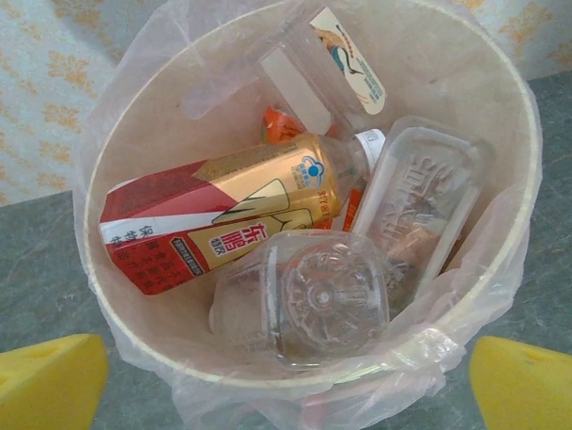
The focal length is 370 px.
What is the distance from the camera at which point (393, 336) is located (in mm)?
160

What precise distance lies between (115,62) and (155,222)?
35.9cm

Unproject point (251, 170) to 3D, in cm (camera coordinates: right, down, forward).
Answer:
(-2.0, -2.5, 21.3)

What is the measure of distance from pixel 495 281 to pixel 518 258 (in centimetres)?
1.8

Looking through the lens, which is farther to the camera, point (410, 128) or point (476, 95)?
point (476, 95)

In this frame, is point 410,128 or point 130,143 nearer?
point 410,128

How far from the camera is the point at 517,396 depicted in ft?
0.249

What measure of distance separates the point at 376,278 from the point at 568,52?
1.746ft

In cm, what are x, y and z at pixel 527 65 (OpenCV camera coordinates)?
(33.7, -20.9, 50.6)

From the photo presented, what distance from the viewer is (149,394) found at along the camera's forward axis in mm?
475

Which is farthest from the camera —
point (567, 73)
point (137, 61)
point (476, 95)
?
point (567, 73)

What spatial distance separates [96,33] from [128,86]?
0.249 metres

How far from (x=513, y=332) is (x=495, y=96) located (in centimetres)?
29.9

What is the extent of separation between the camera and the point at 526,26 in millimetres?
454

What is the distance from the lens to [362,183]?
248 millimetres

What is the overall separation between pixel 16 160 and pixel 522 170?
2.416ft

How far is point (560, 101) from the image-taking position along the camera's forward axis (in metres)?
0.498

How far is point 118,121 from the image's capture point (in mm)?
253

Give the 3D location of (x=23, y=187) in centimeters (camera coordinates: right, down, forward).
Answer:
(-50.0, -5.2, 69.3)

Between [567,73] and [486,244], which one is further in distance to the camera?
[567,73]

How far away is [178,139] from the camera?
0.293 metres

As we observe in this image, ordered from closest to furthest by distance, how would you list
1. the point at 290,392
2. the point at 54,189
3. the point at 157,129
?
the point at 290,392 → the point at 157,129 → the point at 54,189

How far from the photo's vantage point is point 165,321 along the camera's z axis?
222 millimetres
